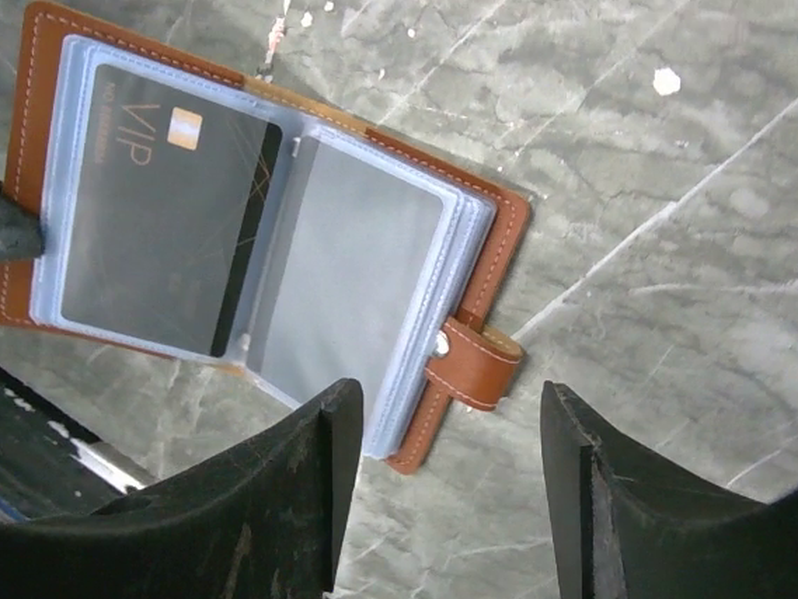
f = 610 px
Q1. Someone who gets it wrong says the dark grey VIP credit card seen at (180, 155) is on which side of the gripper in the camera view, left or right?
A1. Right.

Q2. Suppose the lens faces north horizontally: is the dark grey VIP credit card seen at (180, 155) more to the west or east of the image centre?
A2. West.

